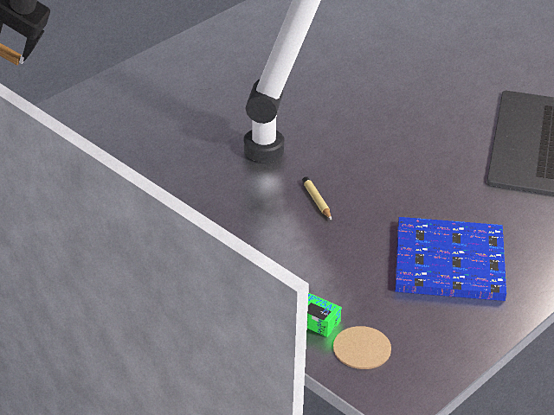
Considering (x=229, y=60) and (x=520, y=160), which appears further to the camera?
(x=229, y=60)

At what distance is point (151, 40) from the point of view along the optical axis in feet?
14.80

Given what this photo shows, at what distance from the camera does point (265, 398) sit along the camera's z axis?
1.66 metres

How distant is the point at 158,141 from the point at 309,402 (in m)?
0.91

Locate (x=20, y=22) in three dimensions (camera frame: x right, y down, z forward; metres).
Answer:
(-0.496, -0.357, 2.403)

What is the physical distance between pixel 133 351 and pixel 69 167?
12.20 inches

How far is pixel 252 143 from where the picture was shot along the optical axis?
2556mm

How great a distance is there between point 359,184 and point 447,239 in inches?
9.78

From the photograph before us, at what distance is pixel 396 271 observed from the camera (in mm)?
2279

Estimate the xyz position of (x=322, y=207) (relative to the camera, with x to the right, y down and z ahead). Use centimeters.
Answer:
(8.9, -0.1, 243.0)

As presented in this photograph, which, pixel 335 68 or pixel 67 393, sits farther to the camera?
pixel 335 68

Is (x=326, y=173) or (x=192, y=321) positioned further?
(x=326, y=173)

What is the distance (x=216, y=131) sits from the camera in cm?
264.4

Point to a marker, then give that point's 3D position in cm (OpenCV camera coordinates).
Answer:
(316,196), at (7.8, -2.1, 245.4)

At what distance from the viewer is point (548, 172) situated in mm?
2533

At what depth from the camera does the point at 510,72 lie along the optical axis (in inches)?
112.09

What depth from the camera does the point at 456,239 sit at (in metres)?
2.35

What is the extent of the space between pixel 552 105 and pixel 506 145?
0.19 m
